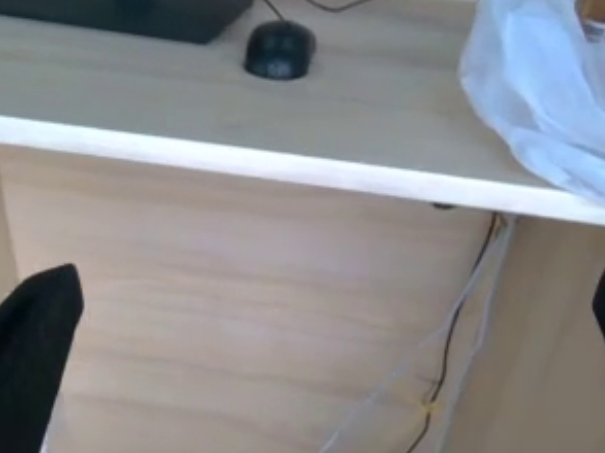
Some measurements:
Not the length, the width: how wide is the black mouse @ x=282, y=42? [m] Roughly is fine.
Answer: 0.05 m
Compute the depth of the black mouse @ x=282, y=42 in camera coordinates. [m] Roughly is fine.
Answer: It's about 0.47 m away.
